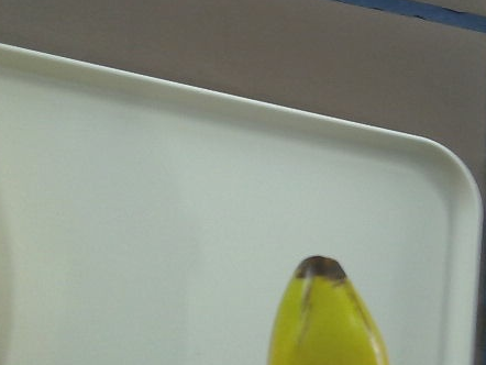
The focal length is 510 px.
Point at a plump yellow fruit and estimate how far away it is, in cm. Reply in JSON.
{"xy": [329, 361], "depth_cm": 12.6}
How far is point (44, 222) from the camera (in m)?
0.23
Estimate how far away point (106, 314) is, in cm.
22.2
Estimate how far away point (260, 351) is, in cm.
22.3
